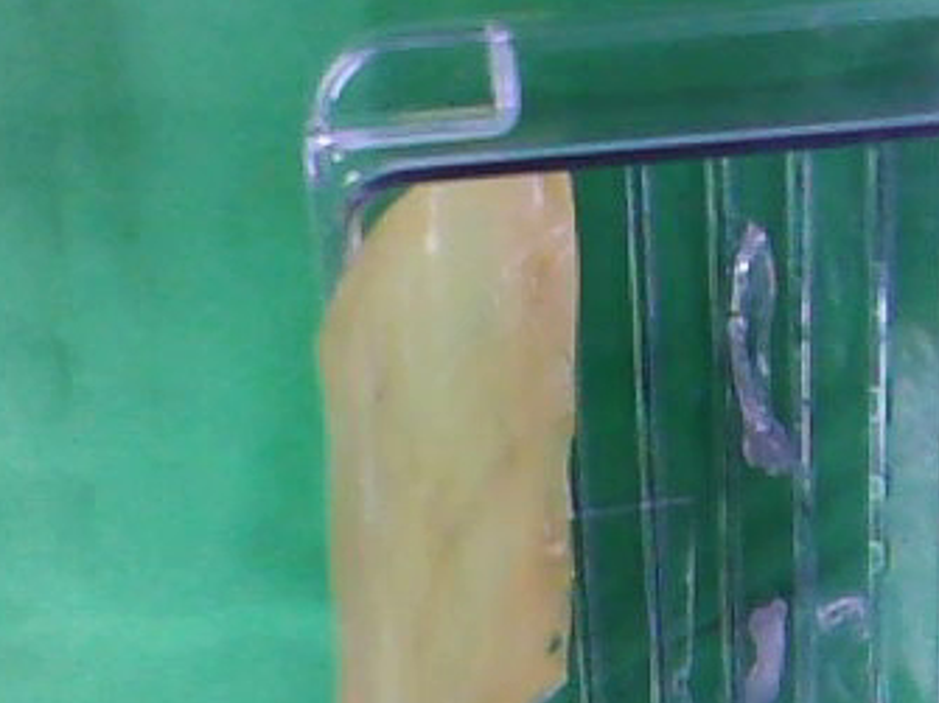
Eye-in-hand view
Input: fingertips—the yellow cheese slice at (447, 348) distance?
A. 86 mm
B. 54 mm
Output: B
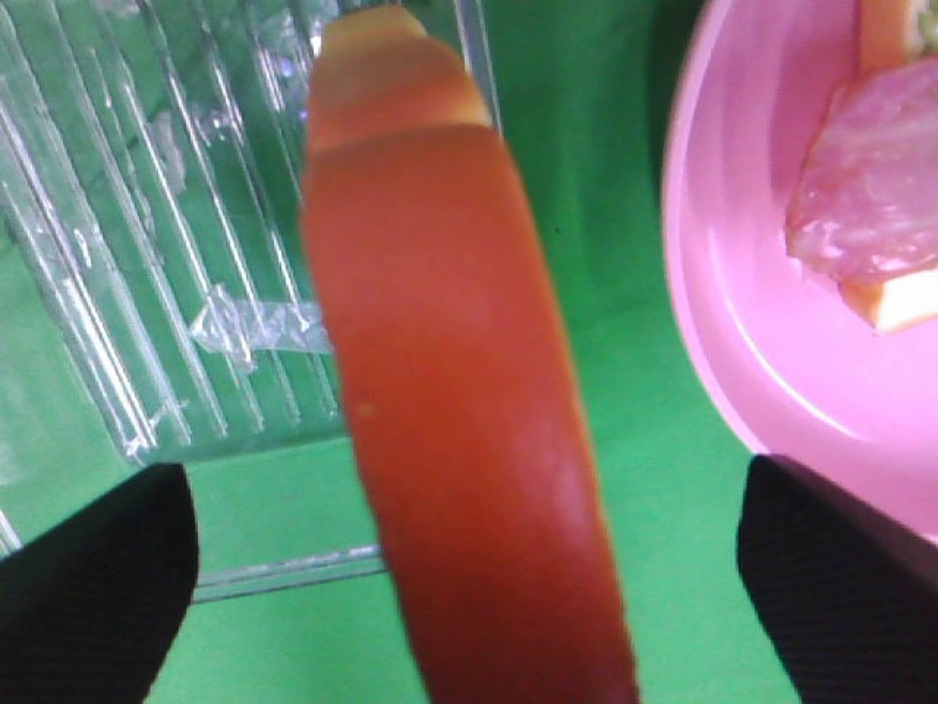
Input: fingertips—the round pink plate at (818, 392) distance?
A. 230 mm
B. 123 mm
Output: B
